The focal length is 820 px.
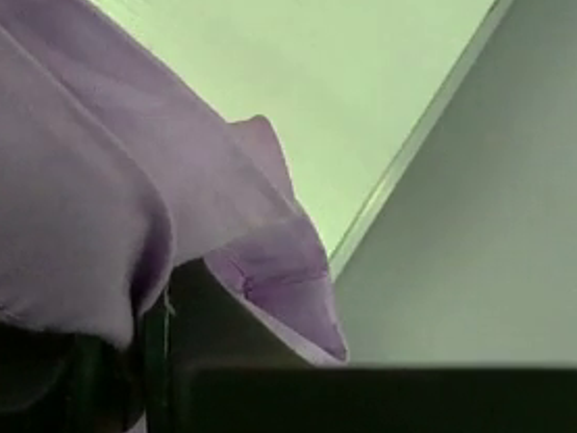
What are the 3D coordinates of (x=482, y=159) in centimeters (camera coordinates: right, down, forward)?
(10.6, -3.3, 46.8)

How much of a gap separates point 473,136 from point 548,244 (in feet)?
0.270

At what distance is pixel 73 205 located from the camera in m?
0.100

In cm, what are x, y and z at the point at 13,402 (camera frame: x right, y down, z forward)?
(-2.0, 1.4, 6.0)

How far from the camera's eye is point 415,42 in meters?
0.446

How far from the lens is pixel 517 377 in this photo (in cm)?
3.7

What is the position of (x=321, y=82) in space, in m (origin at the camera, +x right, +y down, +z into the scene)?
(0.017, -0.070, 0.425)

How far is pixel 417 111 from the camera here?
0.459m

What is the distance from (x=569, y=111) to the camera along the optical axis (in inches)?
17.55

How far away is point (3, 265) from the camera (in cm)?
9.7

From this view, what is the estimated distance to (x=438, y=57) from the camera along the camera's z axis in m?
0.456

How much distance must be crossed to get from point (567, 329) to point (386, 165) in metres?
0.125

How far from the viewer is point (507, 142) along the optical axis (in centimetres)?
46.4

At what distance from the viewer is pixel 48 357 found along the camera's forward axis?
8.0 cm
